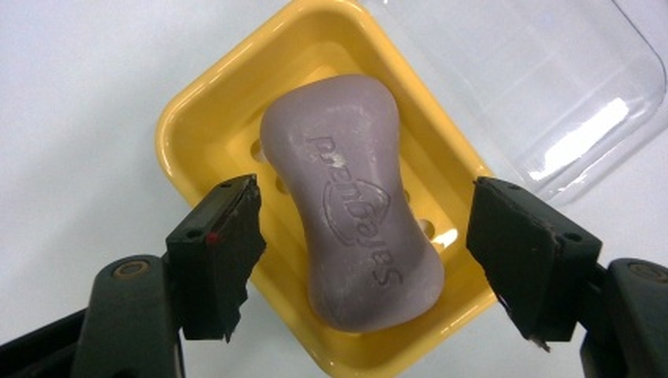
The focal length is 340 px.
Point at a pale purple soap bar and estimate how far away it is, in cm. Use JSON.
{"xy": [330, 123], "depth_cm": 9.7}
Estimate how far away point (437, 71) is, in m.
0.152
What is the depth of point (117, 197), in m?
0.160
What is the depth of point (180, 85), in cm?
15.6
